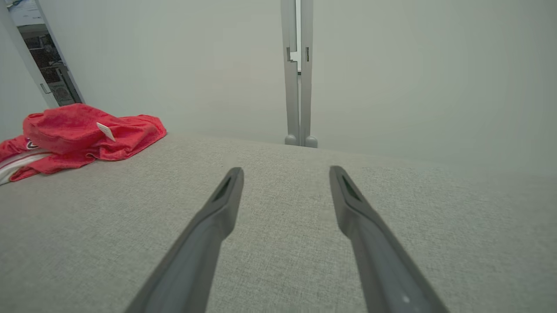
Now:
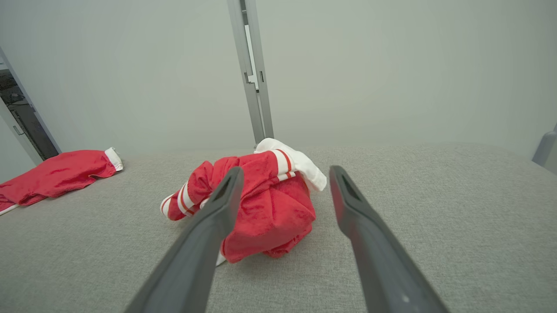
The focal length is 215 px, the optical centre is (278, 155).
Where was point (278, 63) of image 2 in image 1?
[330, 39]
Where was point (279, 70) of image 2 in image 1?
[331, 48]
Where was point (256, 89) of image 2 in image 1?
[298, 71]
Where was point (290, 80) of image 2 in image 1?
[342, 62]
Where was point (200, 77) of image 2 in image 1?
[235, 48]
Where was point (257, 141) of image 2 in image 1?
[290, 132]
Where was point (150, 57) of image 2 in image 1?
[182, 20]
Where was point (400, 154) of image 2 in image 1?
[505, 195]
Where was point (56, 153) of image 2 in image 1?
hidden
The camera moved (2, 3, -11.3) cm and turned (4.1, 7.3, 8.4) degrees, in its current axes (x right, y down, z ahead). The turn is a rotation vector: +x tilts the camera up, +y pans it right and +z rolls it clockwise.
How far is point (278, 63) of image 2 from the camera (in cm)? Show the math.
In image 1: (330, 39)
Lens distortion: small
Corrected for the turn = (330, 39) rotated by (-4.1, -7.3, -8.4) degrees = (285, 56)
Parallax in x = 285 - 278 = 7 px, too small to triangulate
Depth ~ 67.7 cm
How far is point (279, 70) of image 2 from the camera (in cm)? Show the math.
In image 1: (331, 48)
Lens distortion: small
Corrected for the turn = (331, 48) rotated by (-4.1, -7.3, -8.4) degrees = (287, 64)
Parallax in x = 287 - 279 = 8 px, too small to triangulate
Depth ~ 68.5 cm
